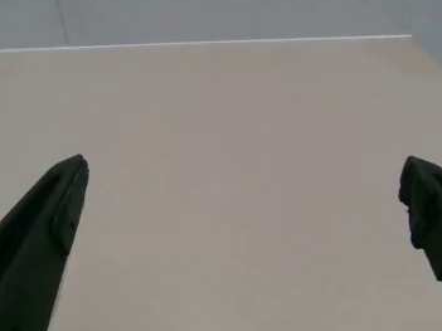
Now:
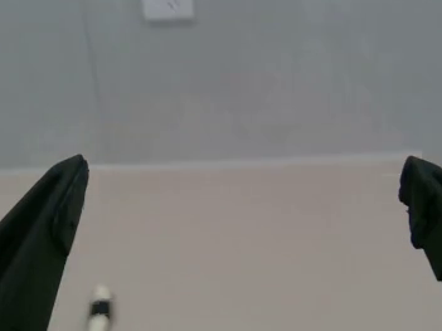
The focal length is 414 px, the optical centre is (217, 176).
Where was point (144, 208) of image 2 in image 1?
[105, 91]
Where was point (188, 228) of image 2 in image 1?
[154, 111]
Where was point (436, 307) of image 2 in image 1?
hidden
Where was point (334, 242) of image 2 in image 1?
[311, 125]
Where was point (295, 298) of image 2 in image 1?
[268, 181]
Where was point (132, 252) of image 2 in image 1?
[94, 136]
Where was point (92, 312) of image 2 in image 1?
hidden
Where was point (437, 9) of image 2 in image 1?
out of view
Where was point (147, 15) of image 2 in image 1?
out of view
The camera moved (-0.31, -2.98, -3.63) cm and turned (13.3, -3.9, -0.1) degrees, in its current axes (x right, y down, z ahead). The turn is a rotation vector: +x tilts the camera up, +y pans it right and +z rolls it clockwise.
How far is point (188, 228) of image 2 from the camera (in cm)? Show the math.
In image 1: (154, 111)
Lens distortion: small
Corrected for the turn = (154, 111) rotated by (-13.3, 3.9, 0.1) degrees = (183, 208)
Shift in y = 208 - 228 = -20 px
Pixels from centre = 208 - 176 = 32 px
Depth = (focal length × move down - pixels from centre × move ahead) / shift = (414 × (-2.98) - 32 × (-3.63)) / (-20) = (-1233.72 - (-116.16)) / (-20) = -1117.56 / (-20) = 55.9 cm
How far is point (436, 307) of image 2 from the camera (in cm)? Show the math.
In image 1: hidden, so can't triangulate
Depth ≈ 40.6 cm
